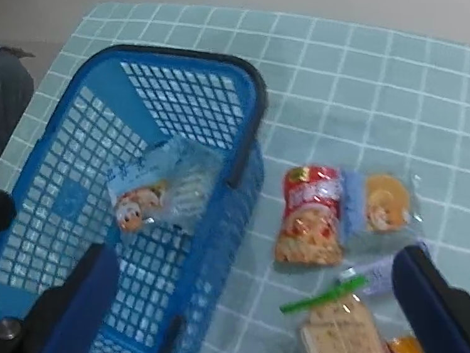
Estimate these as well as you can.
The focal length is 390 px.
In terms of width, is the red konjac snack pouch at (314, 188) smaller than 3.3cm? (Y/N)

N

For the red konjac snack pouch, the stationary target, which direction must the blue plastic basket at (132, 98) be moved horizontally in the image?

right

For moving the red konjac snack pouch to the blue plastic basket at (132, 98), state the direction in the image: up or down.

up

